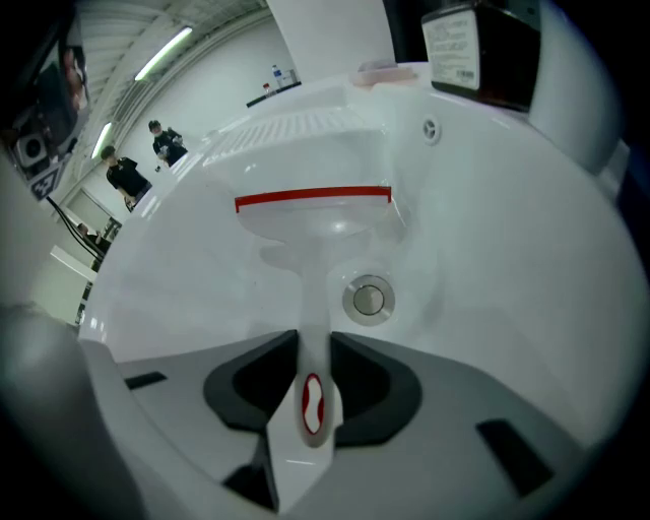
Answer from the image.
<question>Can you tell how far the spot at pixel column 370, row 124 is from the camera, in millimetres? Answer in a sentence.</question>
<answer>The distance from the camera to the spot at pixel column 370, row 124 is 174 millimetres.</answer>
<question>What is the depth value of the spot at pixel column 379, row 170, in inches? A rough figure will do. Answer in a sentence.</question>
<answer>The spot at pixel column 379, row 170 is at a depth of 8 inches.</answer>
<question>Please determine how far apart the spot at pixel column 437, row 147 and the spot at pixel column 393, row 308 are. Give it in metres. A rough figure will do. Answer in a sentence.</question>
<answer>Measured point to point, the spot at pixel column 437, row 147 and the spot at pixel column 393, row 308 are 0.17 metres apart.</answer>
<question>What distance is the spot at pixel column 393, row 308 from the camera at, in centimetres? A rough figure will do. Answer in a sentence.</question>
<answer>The spot at pixel column 393, row 308 appears at a camera distance of 16 centimetres.</answer>
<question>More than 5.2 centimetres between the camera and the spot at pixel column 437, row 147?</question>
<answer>yes</answer>
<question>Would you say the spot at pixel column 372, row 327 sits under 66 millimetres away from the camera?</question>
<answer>no</answer>
